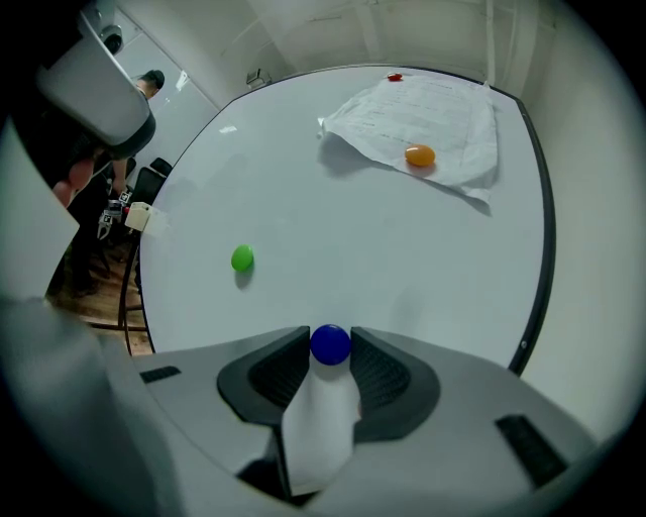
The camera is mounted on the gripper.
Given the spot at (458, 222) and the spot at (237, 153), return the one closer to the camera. The spot at (458, 222).
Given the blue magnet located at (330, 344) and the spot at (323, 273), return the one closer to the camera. The blue magnet located at (330, 344).
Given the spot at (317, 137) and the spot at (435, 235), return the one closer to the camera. The spot at (435, 235).
